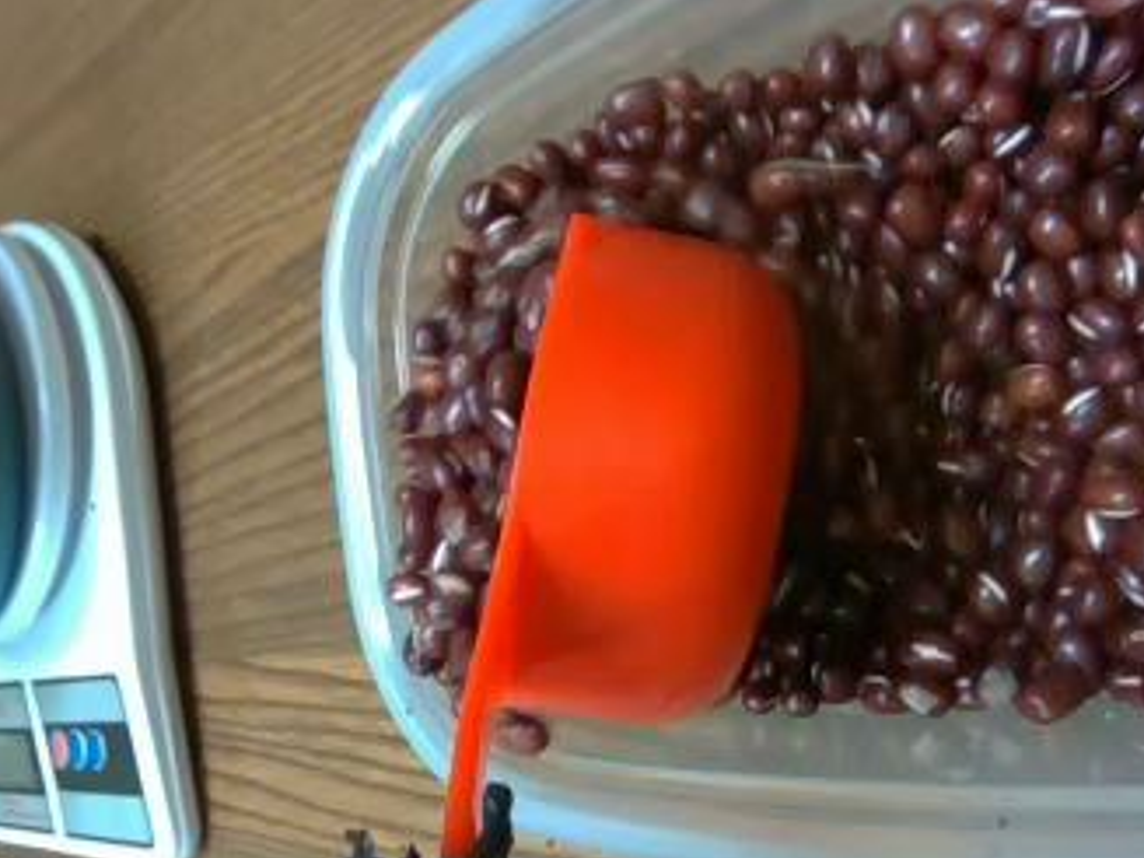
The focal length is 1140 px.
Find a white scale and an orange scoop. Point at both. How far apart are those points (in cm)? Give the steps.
White scale: at (64, 681), depth ~ 37.5 cm
Orange scoop: at (666, 383), depth ~ 11.9 cm
Difference in the image plane ~ 17.2 cm
Depth difference = 37.5 - 11.9 = 25.6 cm
Distance = sqrt(difference in the image plane**2 + depth difference**2) = sqrt(17.2**2 + 25.6**2) = 30.8 cm
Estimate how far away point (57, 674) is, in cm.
37.8
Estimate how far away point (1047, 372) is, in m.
0.14
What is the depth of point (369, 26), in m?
0.29
